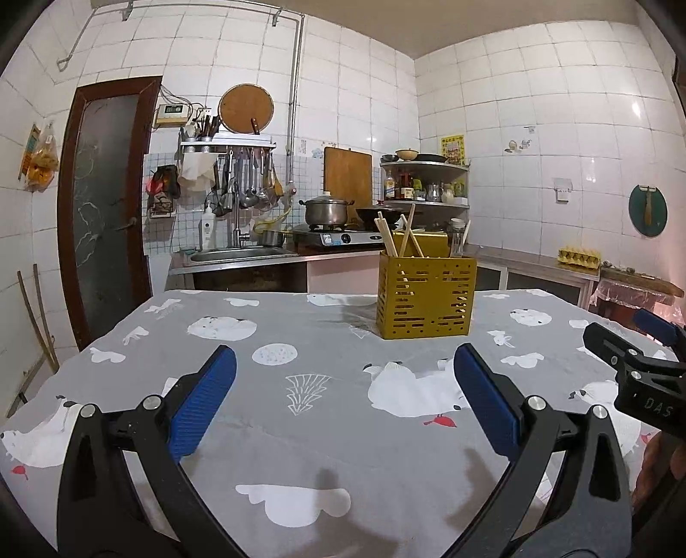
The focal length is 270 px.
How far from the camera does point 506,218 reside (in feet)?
5.506

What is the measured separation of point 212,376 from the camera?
0.285 feet

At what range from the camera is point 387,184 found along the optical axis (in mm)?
2038

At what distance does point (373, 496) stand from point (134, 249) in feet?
5.296

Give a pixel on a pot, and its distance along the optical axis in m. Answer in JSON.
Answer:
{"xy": [326, 210], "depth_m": 1.405}

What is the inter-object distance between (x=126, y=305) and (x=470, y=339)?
1693mm

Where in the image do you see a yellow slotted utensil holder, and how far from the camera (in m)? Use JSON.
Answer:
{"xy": [426, 297], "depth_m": 0.387}

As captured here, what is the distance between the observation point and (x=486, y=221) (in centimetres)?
182.4

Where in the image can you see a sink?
(240,253)

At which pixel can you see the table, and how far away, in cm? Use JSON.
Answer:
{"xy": [309, 412], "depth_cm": 22.9}

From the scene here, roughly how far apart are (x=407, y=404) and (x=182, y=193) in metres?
1.518

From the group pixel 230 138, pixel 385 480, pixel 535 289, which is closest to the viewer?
pixel 385 480

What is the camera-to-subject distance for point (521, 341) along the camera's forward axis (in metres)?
0.354

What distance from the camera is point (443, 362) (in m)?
0.319

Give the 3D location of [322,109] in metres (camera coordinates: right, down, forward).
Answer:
(-0.149, -1.217, 1.629)

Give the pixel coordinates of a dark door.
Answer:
[107, 206]

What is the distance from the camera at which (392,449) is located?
7.20 inches

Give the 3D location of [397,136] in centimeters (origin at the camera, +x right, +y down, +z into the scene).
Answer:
(47.5, -124.4, 205.6)

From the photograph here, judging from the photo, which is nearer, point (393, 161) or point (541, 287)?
point (541, 287)

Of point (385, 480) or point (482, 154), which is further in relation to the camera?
point (482, 154)

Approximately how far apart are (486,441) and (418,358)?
0.539ft

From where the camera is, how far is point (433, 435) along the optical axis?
196mm
